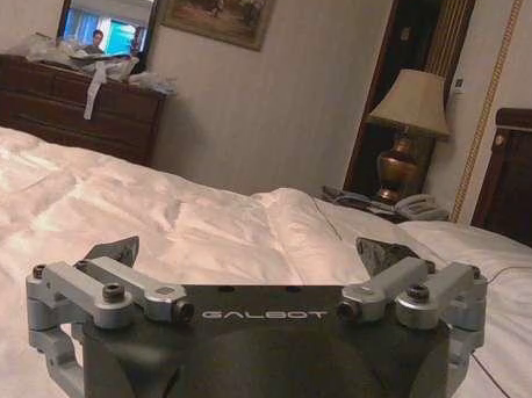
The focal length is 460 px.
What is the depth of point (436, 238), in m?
1.59
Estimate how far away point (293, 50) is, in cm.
371.9
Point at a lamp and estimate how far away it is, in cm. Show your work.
Location: (411, 108)
Opposite edges: (378, 167), (443, 78)
Span in pixels = sqrt((443 - 378)**2 + (167 - 78)**2) = 110 px
Real span ~ 58.2 cm
Distance = focal length * real span / span in pixels = 460 * 58.2 / 110 = 243.4 cm
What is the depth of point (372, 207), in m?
2.25
